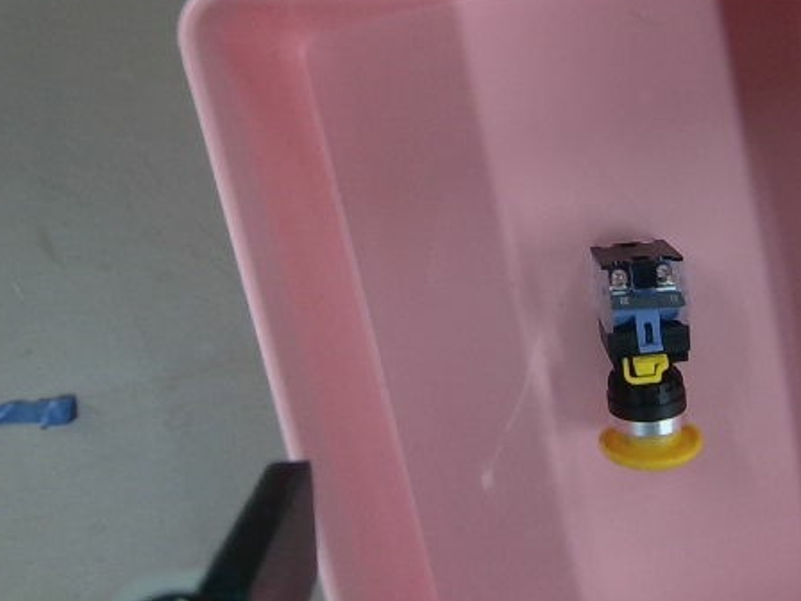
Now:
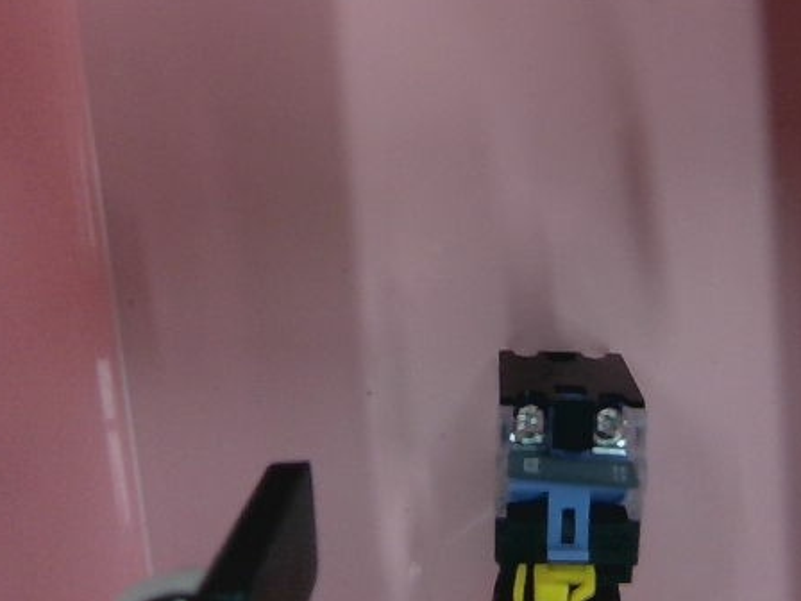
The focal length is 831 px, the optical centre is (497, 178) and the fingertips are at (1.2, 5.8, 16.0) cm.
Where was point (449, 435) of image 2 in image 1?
[565, 303]
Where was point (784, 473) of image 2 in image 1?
[770, 297]
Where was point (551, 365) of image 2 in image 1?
[624, 249]
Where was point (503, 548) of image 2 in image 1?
[613, 351]
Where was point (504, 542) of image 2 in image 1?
[614, 347]
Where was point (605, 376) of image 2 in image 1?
[657, 249]
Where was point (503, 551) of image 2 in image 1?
[614, 353]
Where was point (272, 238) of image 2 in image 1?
[442, 194]
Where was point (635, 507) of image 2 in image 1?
[685, 317]
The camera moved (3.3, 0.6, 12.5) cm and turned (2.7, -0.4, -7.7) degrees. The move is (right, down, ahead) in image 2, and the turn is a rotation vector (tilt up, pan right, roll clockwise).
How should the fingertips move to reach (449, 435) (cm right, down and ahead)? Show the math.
In image 1: (565, 303)
Lens distortion: small
Corrected for the turn = (565, 303) rotated by (-2.7, 0.4, 7.7) degrees = (551, 352)
Shift in x = 551 − 449 = 102 px
Pixels from centre = 551 − 497 = 54 px
Depth = (focal length × move right − pixels from centre × move ahead) ÷ shift = (831 × 3.3 − 54 × 12.5) ÷ 102 = (2742.3 − 675) ÷ 102 = 2067.3 ÷ 102 = 20.3 cm
Right of the camera = (x − centre x) × depth ÷ focal length = (449 − 497) × 20.3 ÷ 831 = -1.2 cm
Down from the camera = (y − centre y) × depth ÷ focal length = (435 − 178) × 20.3 ÷ 831 = 6.3 cm
From the fingertips = (right, down, depth) − fingertips = (-1.2, 6.3, 20.3) − (1.2, 5.8, 16.0) = (-2.4, 0.5, 4.3) cm
Is that point where the fingertips would close? no
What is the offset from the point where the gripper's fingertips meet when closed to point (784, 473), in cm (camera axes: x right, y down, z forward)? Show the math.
In image 1: (770, 297)
Lens distortion: small
Corrected for the turn = (770, 297) rotated by (-2.7, 0.4, 7.7) degrees = (758, 374)
Shift in y = 374 − 473 = -99 px
Pixels from centre = 374 − 178 = 196 px
Depth = (focal length × move down − pixels from centre × move ahead) ÷ shift = (831 × 0.6 − 196 × 12.5) ÷ (-99) = (498.6 − 2450) ÷ (-99) = -1951.4 ÷ (-99) = 19.7 cm
Right of the camera = (x − centre x) × depth ÷ focal length = (784 − 497) × 19.7 ÷ 831 = 6.8 cm
Down from the camera = (y − centre y) × depth ÷ focal length = (473 − 178) × 19.7 ÷ 831 = 7.0 cm
From the fingertips = (right, down, depth) − fingertips = (6.8, 7.0, 19.7) − (1.2, 5.8, 16.0) = (5.6, 1.2, 3.7) cm
Is that point where the fingertips would close? no
